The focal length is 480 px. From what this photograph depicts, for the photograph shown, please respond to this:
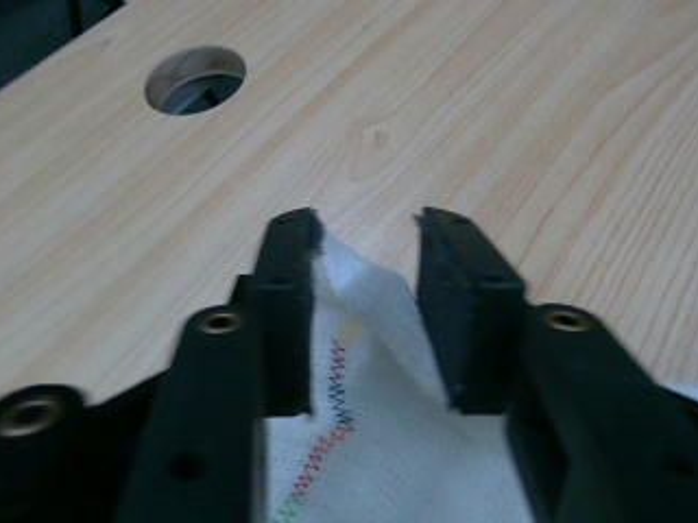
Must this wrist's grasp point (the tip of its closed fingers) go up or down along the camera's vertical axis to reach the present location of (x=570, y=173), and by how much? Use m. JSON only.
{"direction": "up", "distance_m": 0.028}

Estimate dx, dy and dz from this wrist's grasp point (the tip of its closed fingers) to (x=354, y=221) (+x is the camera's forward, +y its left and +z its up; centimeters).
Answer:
(6.6, 0.0, 1.0)

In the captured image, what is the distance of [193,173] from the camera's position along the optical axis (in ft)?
0.63

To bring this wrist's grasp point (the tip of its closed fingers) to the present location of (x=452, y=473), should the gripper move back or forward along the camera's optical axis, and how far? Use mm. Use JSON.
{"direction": "forward", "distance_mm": 21}

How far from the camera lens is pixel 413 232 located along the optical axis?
0.558 ft

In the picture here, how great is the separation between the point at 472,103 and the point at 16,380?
0.20m

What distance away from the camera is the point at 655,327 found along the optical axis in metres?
0.14

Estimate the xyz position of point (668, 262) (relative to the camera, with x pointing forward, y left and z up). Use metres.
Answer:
(0.156, -0.104, 0.000)

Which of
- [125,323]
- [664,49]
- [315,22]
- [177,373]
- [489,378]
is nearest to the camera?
[177,373]

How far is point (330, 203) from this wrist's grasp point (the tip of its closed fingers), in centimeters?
7.4

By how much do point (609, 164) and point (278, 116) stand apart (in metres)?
0.13

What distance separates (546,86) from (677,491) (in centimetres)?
18.9

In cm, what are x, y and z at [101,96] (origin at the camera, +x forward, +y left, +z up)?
(22.4, 11.9, 7.9)

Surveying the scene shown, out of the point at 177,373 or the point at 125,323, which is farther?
the point at 125,323

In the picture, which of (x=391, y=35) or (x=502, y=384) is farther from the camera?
(x=391, y=35)

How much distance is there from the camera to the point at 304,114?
20.5 cm

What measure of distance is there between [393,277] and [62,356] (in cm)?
11.4

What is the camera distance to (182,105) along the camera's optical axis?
9.03 inches

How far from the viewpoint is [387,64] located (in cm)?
21.8

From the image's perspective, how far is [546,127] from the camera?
0.19m

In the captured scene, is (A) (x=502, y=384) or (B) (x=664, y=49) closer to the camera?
(A) (x=502, y=384)

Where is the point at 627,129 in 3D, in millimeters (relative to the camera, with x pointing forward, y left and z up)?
(186, -108, 51)

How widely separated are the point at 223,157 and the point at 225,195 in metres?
0.02

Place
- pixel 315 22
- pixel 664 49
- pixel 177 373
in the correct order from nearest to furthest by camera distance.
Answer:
pixel 177 373
pixel 664 49
pixel 315 22

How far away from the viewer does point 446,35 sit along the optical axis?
0.737 feet

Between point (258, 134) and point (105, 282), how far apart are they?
0.282 ft

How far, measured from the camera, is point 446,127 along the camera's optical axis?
19.4 cm
